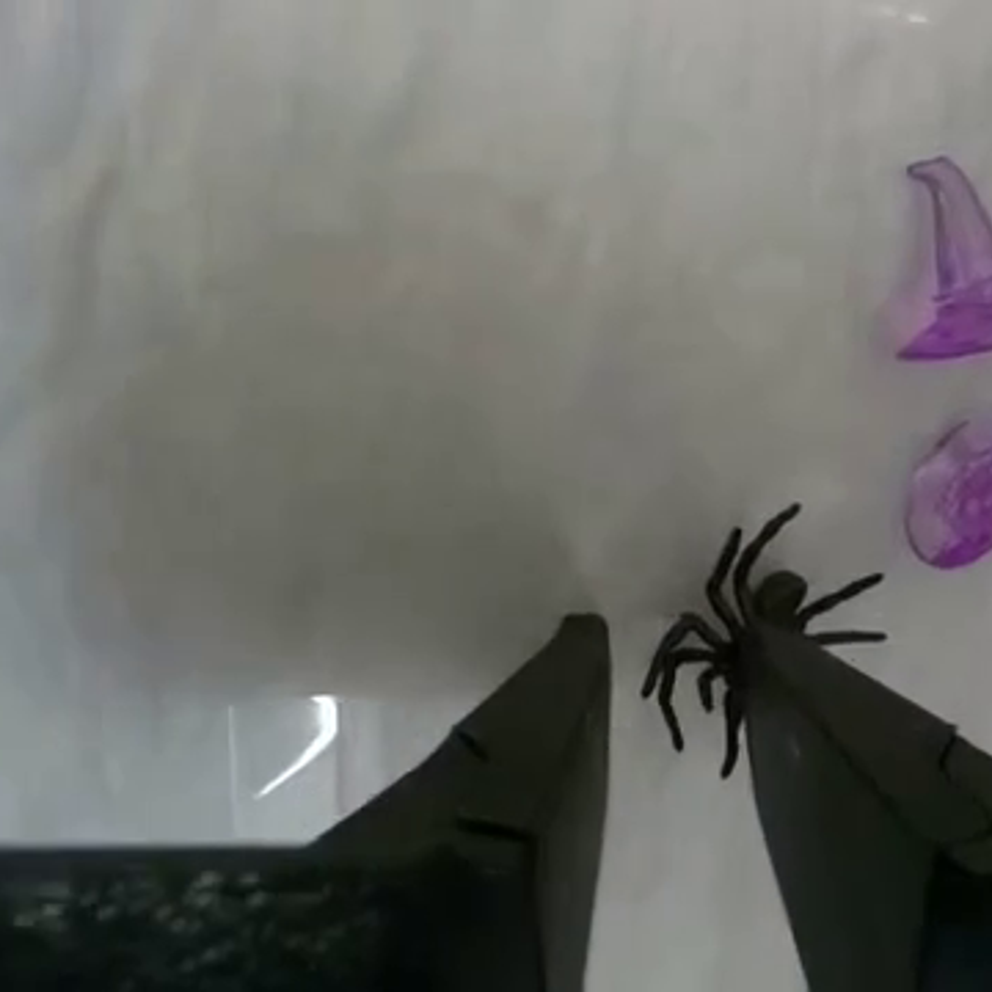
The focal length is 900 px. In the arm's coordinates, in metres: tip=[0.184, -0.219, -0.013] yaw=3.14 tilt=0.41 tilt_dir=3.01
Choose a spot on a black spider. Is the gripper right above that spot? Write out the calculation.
Black spider: pixel (753, 632)
Going straight down, the gripper lands at: (678, 659)
Gap right in the image ≈ 0.005 m
Gap up in the image ≈ 0.007 m
Image right, in the arm's axes = (cos(yaw), sin(yaw)) = (cos(3.14), sin(3.14)) = (-1.000, 0.002)
Image up, in the arm's axes = (-sin(yaw), cos(yaw)) = (-0.002, -1.000)
Move = gap right × image right + gap up × image up = 0.005 × (-1.000, 0.002) + 0.007 × (-0.002, -1.000) = (-0.005, -0.007) m
New position = tip + move = (0.184, -0.219) + (-0.005, -0.007) = (0.179, -0.226) m
Distance to move = √((-0.005)² + (-0.007)²) = 0.009 m
Lined up (within 0.02 m)? 0.009 < 0.02, so yes
